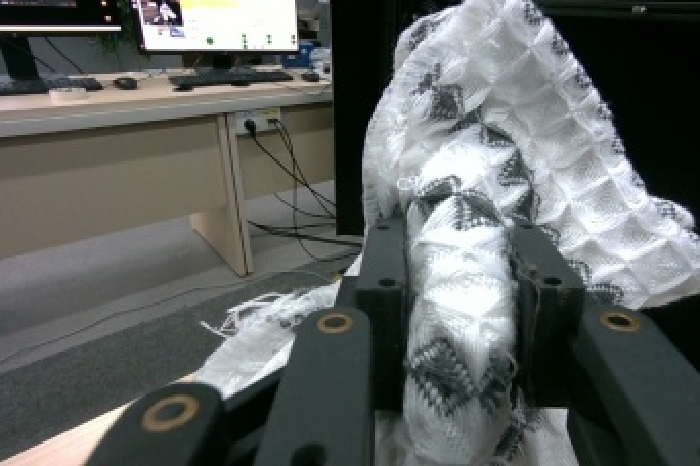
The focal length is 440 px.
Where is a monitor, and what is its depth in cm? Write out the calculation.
Pixel: (226, 19)
Edge pixels: (136, 22), (295, 22)
Span in pixels = 295 − 136 = 159 px
True span ≈ 57.5 cm
Distance = focal length × true span / span in pixels = 440 × 57.5 / 159 = 159.1 cm
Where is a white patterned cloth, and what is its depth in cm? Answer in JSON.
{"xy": [494, 152], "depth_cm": 11.7}
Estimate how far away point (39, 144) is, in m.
1.21
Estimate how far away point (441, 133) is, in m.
0.12
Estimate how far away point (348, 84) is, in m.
1.45
